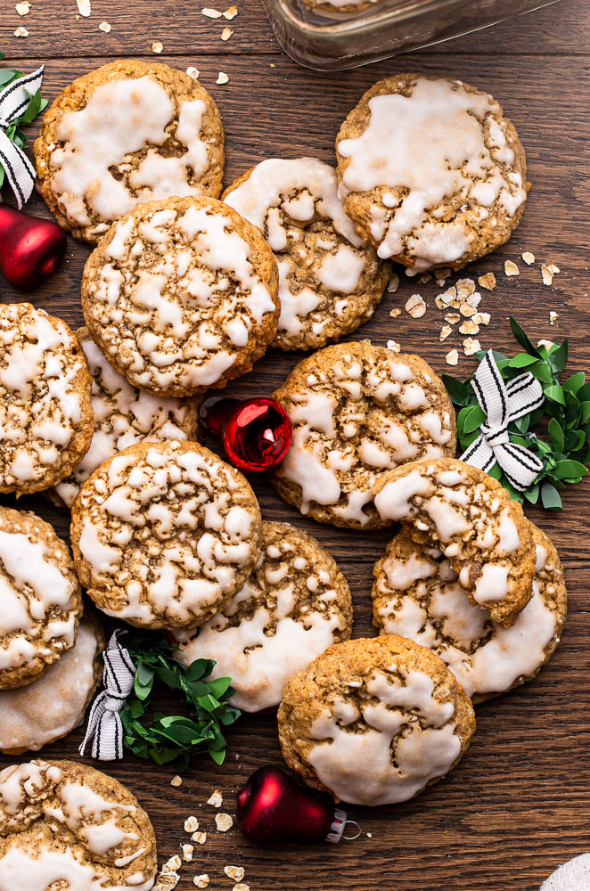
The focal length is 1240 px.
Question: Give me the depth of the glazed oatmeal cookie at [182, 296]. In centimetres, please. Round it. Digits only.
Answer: 49

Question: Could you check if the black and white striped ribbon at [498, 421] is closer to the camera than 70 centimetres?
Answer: yep

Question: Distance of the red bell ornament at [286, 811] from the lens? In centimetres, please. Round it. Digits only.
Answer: 49

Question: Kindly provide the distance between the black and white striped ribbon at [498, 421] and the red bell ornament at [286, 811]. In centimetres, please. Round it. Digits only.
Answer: 18

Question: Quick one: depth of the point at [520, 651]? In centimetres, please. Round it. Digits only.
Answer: 51

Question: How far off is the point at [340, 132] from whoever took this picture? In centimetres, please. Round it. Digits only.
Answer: 52

